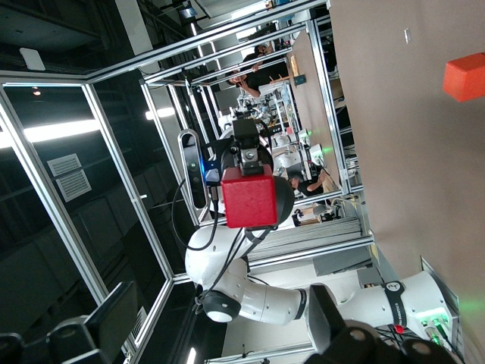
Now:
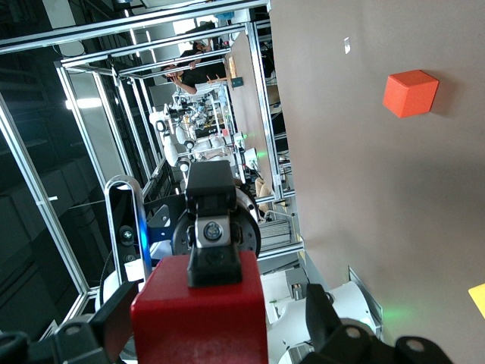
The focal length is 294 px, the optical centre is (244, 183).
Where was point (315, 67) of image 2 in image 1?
[377, 59]
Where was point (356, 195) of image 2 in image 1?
[424, 182]
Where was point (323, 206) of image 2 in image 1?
[392, 197]
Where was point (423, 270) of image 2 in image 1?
out of view
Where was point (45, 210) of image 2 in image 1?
[137, 206]
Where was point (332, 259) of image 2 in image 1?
[403, 251]
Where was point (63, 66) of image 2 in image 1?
[146, 82]
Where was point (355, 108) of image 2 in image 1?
[418, 96]
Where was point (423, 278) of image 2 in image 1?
out of view
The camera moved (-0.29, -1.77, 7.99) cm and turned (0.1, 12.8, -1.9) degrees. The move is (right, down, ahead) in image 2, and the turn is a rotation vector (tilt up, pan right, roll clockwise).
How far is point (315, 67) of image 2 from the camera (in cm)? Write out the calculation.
In image 1: (377, 59)
Lens distortion: small
With the camera's turn undone = (377, 59) rotated by (-0.1, -12.8, 1.9) degrees = (308, 72)
Disparity in x = 308 - 315 = -7 px, too small to triangulate
Depth by eye: about 84.6 cm
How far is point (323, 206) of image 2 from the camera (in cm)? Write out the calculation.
In image 1: (392, 197)
Lens distortion: small
With the camera's turn undone = (392, 197) rotated by (-0.1, -12.8, 1.9) degrees = (316, 200)
Disparity in x = 316 - 323 = -7 px, too small to triangulate
Depth by eye: about 105.5 cm
